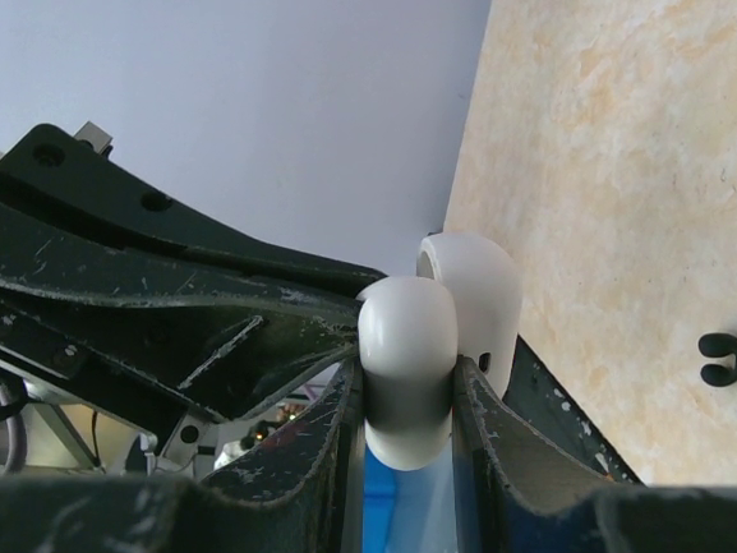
sensor-to-surface at <399, 243> distance (inches) ... 34.2
distance the surface at <295, 210> to the surface at <632, 474> (inches) ... 24.6
est. distance the surface at <244, 102> to the surface at <395, 371> (inches) ... 28.5
the surface at <728, 281> to the surface at <399, 243> straight line (inches) ... 24.6
the surface at <244, 102> z-depth (inches) ... 30.8
deeper object, the surface at <395, 371> vs the surface at <581, 137> ... surface at <581, 137>
